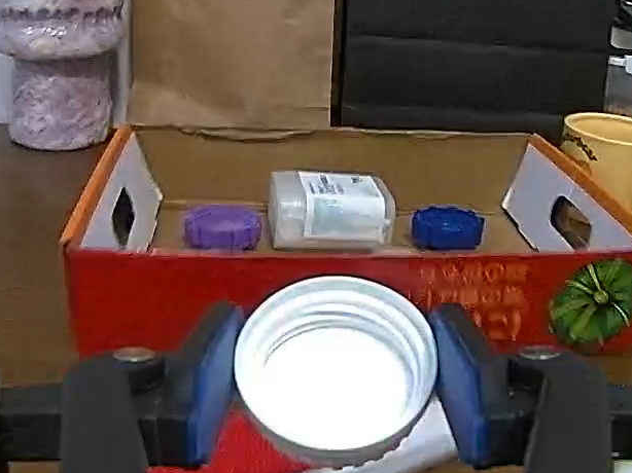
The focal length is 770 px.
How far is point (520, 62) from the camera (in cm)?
70.6
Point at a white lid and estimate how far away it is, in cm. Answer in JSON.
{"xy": [334, 358], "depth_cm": 13.9}
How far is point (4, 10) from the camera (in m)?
0.673
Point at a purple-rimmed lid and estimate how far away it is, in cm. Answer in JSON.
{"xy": [214, 224], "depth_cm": 52.6}
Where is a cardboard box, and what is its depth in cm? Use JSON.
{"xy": [568, 265], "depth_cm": 39.8}
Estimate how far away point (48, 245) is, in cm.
52.0
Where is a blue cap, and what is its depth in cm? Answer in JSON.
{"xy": [436, 228], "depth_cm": 54.6}
